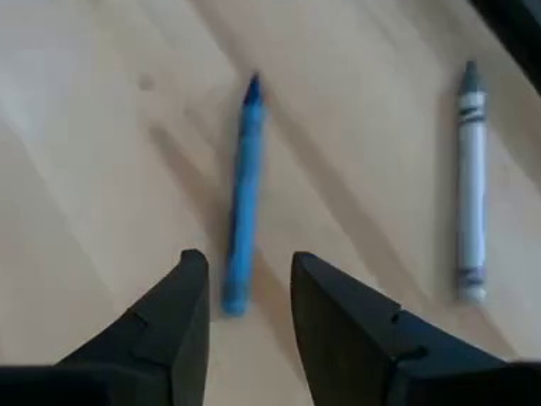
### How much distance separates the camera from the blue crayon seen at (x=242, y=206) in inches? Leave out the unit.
6.7

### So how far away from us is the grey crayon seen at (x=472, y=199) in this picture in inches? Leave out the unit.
7.3

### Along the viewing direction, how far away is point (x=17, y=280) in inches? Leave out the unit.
6.5

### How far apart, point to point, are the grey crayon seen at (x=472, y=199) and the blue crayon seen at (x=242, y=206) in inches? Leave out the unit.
3.5

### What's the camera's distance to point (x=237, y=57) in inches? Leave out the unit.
7.2

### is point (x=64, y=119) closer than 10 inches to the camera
Yes.

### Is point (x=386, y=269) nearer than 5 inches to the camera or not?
No.

